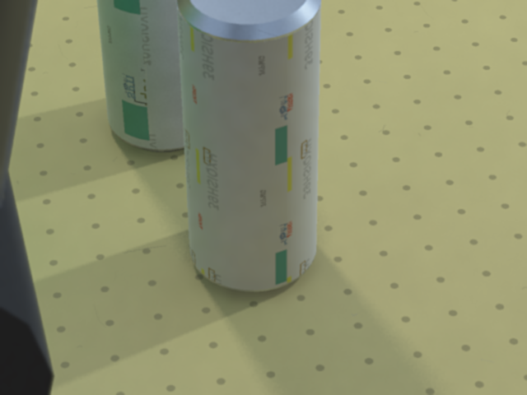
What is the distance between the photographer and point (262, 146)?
1.978 ft

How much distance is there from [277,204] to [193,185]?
0.116 feet

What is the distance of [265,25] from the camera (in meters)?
0.571

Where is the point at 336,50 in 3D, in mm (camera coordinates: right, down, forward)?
(36, -72, 784)

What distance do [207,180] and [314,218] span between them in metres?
0.055

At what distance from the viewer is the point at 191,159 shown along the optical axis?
62.4 cm

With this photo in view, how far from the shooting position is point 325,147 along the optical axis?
0.728 metres

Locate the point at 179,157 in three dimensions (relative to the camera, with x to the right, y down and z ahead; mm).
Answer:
(-38, -18, 724)

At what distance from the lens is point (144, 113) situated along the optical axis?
0.708 metres

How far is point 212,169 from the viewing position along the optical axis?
61.6 cm

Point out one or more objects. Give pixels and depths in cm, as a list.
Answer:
- can [250,137]: 60.0 cm

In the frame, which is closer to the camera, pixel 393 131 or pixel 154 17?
pixel 154 17

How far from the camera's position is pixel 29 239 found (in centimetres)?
68.4

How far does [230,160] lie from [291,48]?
2.14 inches

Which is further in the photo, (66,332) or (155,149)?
(155,149)

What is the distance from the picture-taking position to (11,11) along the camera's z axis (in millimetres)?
325

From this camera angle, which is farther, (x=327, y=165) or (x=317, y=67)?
(x=327, y=165)

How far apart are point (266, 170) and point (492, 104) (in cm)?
17.9
